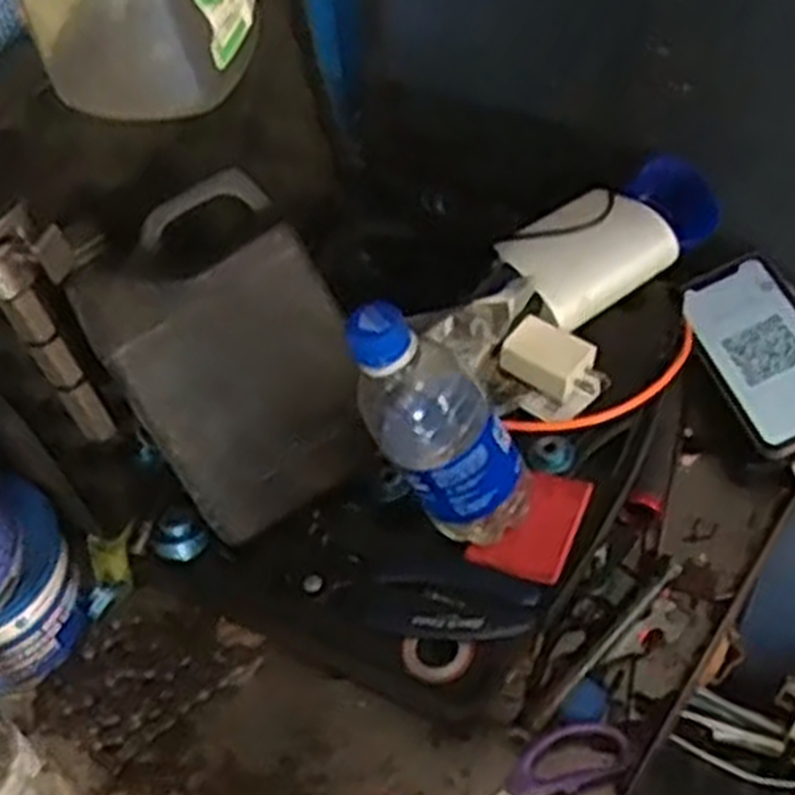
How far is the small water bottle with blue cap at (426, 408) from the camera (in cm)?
59.3
